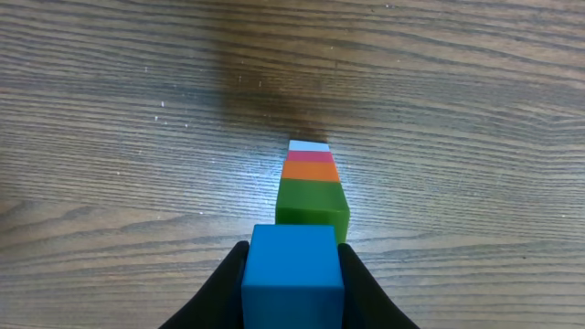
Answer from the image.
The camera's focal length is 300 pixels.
**Check whether the camera can see a wood-grain worktop.**
yes

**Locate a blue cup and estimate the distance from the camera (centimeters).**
not in frame

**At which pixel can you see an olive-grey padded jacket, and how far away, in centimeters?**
olive-grey padded jacket not found

